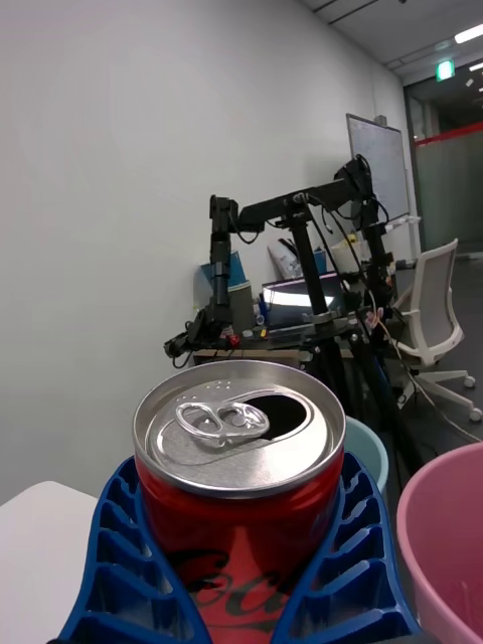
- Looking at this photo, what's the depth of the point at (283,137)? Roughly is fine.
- Roughly 2.8 metres
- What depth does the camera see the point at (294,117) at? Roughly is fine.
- Roughly 2.9 metres
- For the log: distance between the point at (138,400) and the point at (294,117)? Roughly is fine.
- Roughly 2.4 metres
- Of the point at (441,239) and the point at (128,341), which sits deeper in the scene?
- The point at (441,239)
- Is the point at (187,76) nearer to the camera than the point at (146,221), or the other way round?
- The point at (146,221)
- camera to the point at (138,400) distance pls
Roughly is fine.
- Roughly 1.7 metres
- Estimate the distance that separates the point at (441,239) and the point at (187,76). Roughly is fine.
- Roughly 5.6 metres
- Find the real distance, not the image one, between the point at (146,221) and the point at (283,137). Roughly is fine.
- Roughly 1.5 metres
